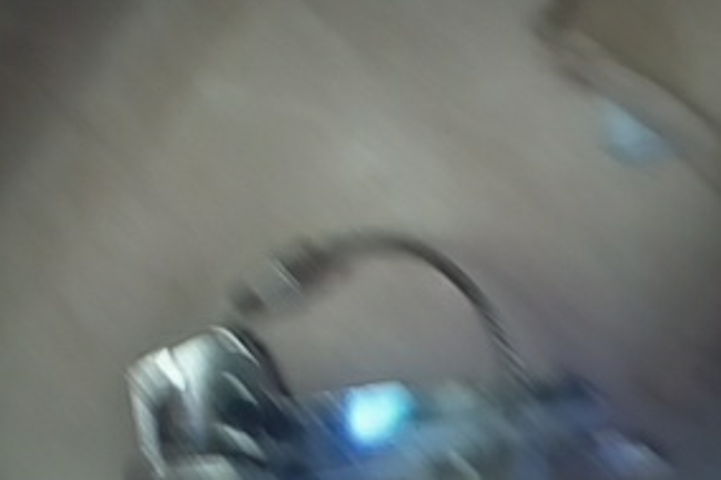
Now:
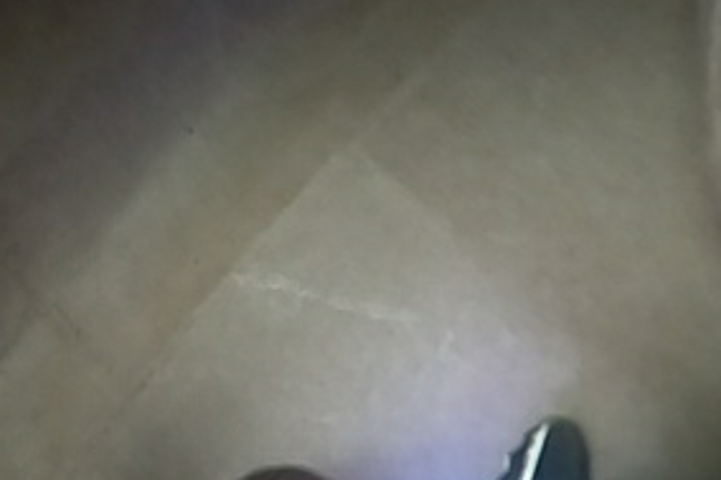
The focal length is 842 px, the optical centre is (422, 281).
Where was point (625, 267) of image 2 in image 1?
[474, 80]
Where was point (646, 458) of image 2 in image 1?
[481, 212]
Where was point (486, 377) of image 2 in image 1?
[377, 157]
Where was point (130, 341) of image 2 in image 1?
[129, 134]
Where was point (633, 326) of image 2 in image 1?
[477, 122]
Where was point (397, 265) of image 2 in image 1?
[315, 77]
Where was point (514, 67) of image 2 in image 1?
out of view
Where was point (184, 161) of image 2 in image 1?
out of view
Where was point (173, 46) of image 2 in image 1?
out of view
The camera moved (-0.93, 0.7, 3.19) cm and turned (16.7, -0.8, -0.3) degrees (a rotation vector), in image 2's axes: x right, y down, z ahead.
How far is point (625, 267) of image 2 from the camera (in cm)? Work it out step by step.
Same point in image 1: (474, 80)
Lens distortion: small
With the camera's turn undone = (474, 80) rotated by (-16.7, 0.8, 0.3) degrees = (485, 329)
Disparity in x = 485 - 625 = -140 px
Pixels from centre = 485 - 422 = 63 px
Depth = (focal length × move right - pixels from centre × move ahead) / disparity = (842 × (-0.93) - 63 × 3.19) / (-140) = (-783.06 - 200.97) / (-140) = -984.03 / (-140) = 7.0 cm
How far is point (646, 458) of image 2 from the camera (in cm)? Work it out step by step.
Same point in image 1: (481, 212)
Lens distortion: small
With the camera's turn undone = (481, 212) rotated by (-16.7, 0.8, 0.3) degrees = (494, 461)
Disparity in x = 494 - 646 = -152 px
Pixels from centre = 494 - 422 = 72 px
Depth = (focal length × move right - pixels from centre × move ahead) / disparity = (842 × (-0.93) - 72 × 3.19) / (-152) = (-783.06 - 229.68) / (-152) = -1012.74 / (-152) = 6.7 cm
